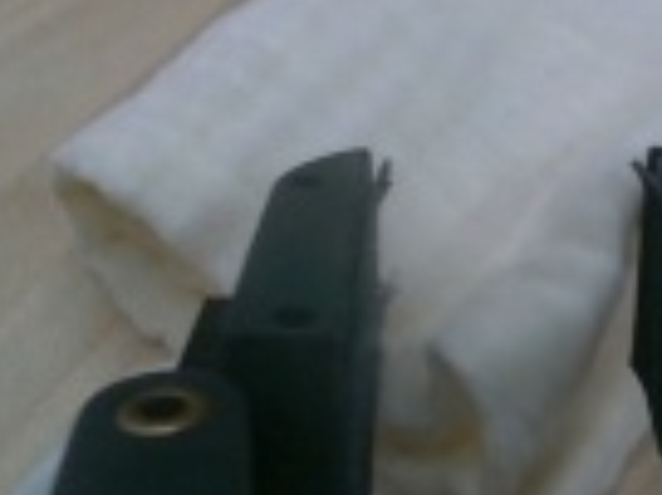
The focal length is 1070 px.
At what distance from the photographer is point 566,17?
14.6 cm

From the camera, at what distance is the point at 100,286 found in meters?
0.124

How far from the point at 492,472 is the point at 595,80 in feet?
0.196

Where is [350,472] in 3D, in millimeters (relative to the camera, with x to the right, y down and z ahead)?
(2, 16, 75)

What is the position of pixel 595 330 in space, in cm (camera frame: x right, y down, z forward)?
(2.6, 0.8, 10.5)

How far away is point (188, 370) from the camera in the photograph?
80mm

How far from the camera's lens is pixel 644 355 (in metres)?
0.095

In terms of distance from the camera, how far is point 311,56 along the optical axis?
0.424 ft

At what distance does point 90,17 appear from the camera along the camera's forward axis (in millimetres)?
155

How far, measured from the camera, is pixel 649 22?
0.147 metres

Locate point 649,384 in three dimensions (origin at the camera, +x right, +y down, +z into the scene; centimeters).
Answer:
(2.9, 1.2, 9.4)

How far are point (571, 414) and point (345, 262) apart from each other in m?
0.036

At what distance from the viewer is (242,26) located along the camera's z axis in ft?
0.433

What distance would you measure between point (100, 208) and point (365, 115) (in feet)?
0.105

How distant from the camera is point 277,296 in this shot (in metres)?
0.079

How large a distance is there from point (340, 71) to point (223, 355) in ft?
0.200
